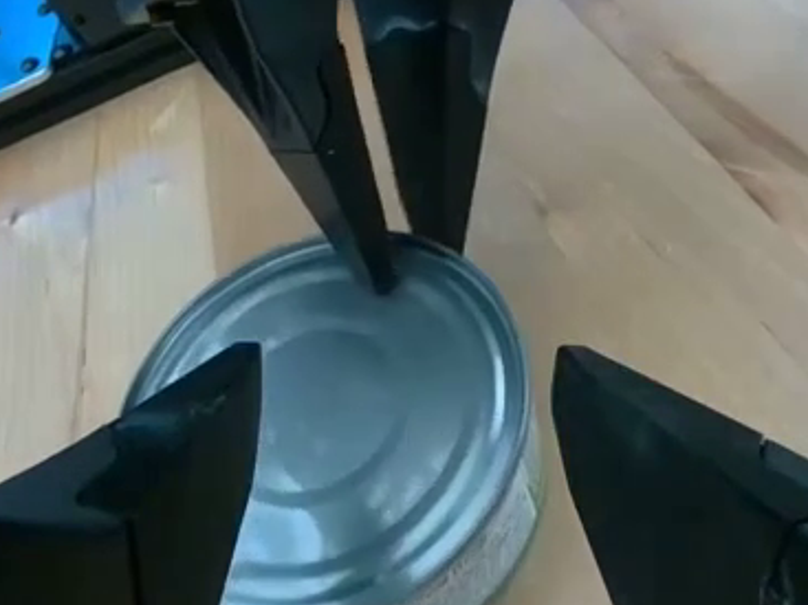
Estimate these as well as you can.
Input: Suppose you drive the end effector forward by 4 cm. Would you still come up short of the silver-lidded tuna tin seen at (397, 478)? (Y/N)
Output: N
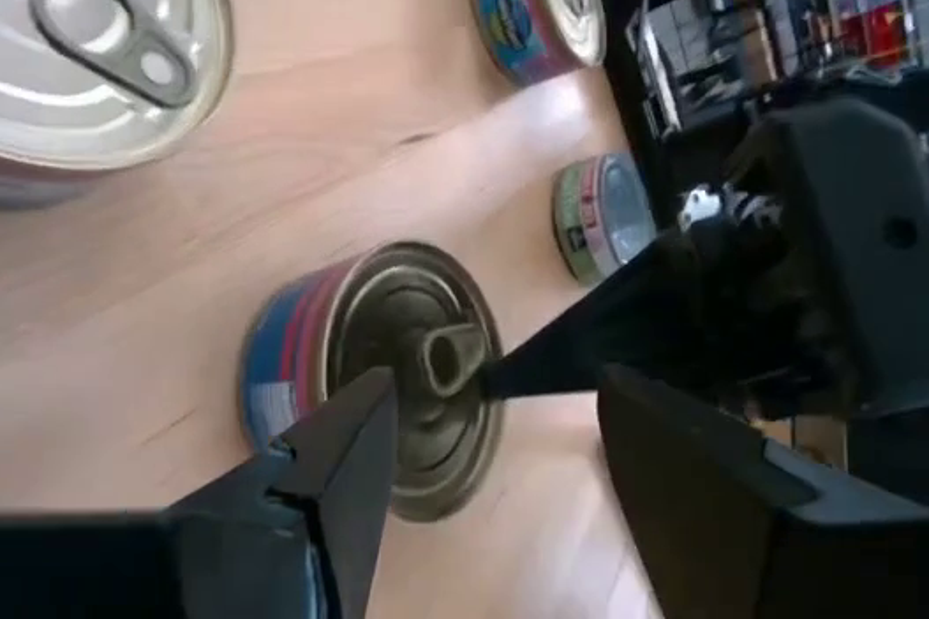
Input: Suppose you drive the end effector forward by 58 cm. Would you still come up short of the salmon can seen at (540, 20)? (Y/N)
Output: N
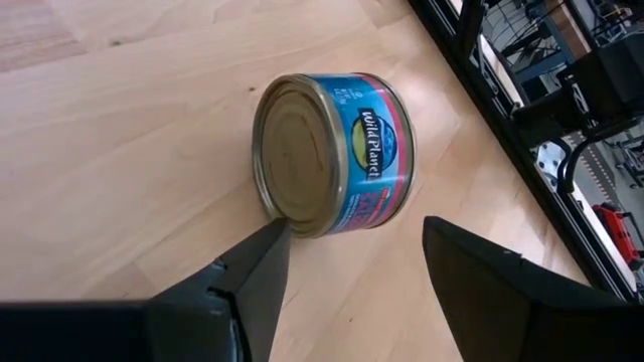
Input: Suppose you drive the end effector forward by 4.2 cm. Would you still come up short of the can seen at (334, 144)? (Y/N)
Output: N
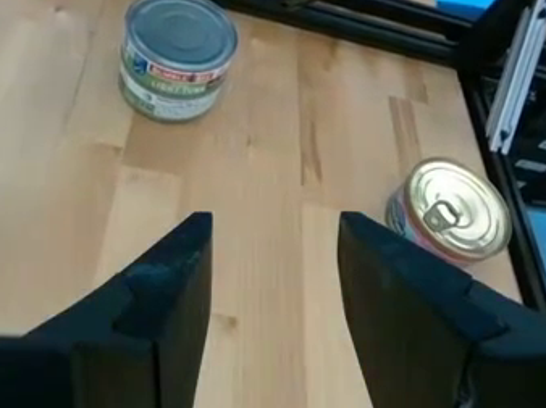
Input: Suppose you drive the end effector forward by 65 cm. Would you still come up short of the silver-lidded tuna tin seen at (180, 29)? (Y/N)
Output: N
